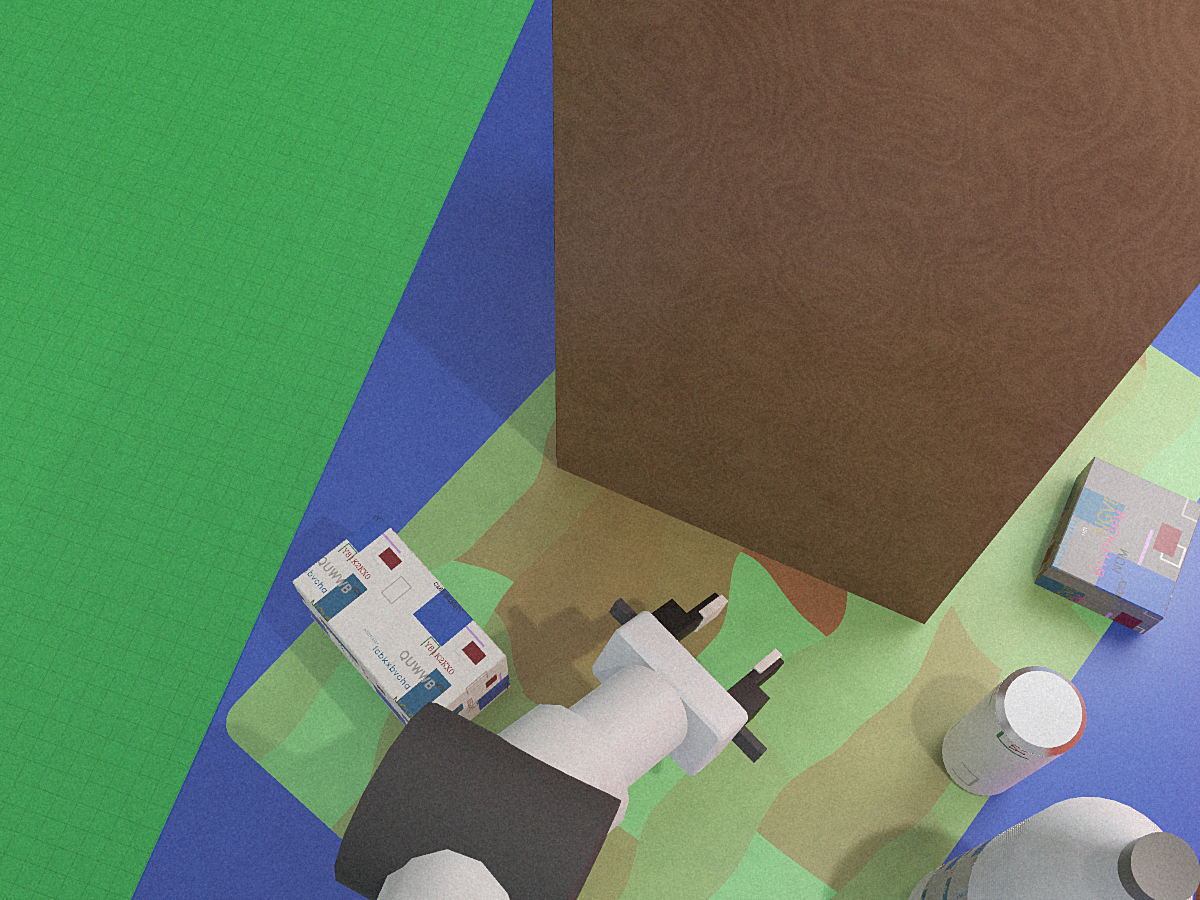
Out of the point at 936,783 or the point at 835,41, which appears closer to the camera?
the point at 835,41

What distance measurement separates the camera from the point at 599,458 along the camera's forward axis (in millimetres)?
960

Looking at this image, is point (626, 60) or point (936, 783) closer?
point (626, 60)

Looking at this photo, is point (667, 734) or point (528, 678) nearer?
point (667, 734)

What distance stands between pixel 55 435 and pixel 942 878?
1.44 m

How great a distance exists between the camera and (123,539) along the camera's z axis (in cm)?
182.1

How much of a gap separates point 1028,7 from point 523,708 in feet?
1.97

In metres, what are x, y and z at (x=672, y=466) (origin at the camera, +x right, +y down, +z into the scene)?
(0.048, 0.011, 0.919)

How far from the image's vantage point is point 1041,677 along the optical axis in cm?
81.5

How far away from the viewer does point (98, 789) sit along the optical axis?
1.69 meters

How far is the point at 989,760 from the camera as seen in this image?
0.85 meters

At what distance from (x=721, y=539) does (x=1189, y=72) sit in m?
0.57

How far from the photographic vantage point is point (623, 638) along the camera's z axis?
78.0 centimetres

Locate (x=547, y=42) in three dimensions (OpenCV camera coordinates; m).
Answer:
(-0.044, -0.341, 1.166)

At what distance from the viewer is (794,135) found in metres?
0.58

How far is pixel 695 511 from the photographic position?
38.12 inches

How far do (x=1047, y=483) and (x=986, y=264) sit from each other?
18.03 inches
